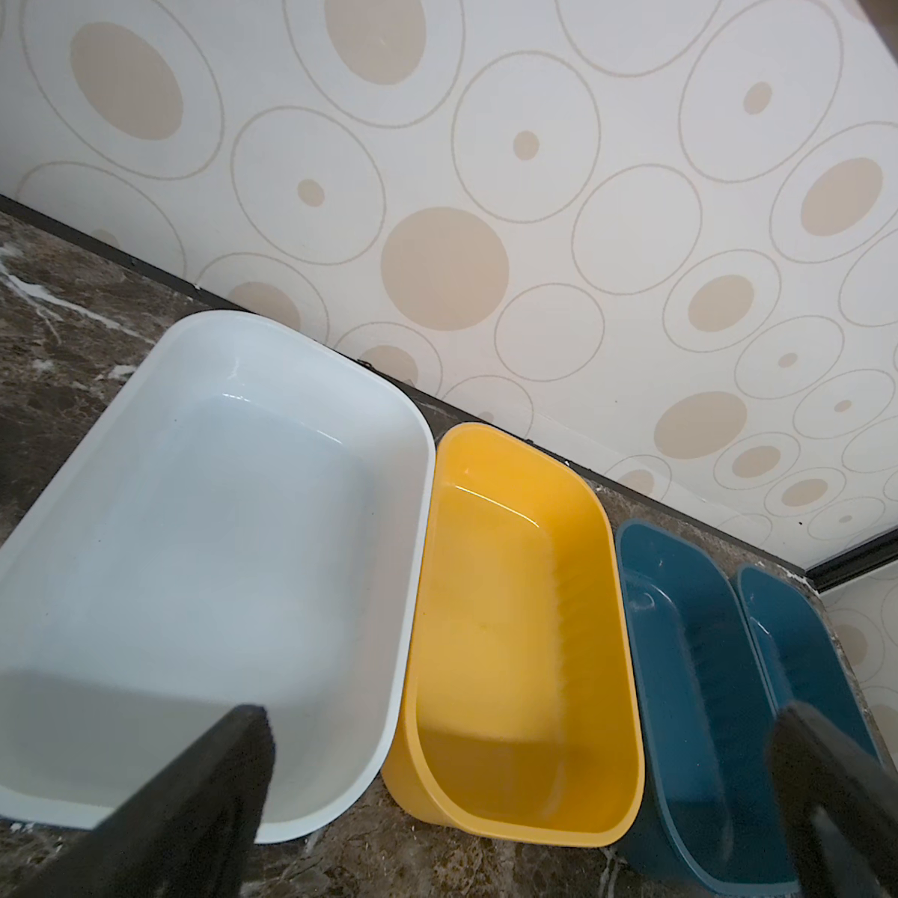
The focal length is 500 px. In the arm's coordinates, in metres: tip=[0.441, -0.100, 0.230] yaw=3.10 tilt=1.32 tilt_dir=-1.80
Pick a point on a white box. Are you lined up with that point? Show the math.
White box: pixel (177, 543)
Where the gripper would land if it went straight down: (220, 875)
Error right in the picture: about -0.075 m
Error up in the picture: about 0.130 m
Picture right, in the arm's axes = (cos(yaw), sin(yaw)) = (cos(3.10), sin(3.10)) = (-0.999, 0.042)
Picture up, in the arm's axes = (-sin(yaw), cos(yaw)) = (-0.042, -0.999)
Move = error right * picture right + error up * picture up = -0.075 * (-0.999, 0.042) + 0.130 * (-0.042, -0.999) = (0.069, -0.133) m
Goal = tip + move = (0.441, -0.100) + (0.069, -0.133) = (0.510, -0.233) m
Distance to move = sqrt(0.069^2 + (-0.133)^2) = 0.150 m
Lined up (within 0.02 m)? 0.150 >= 0.02, so no
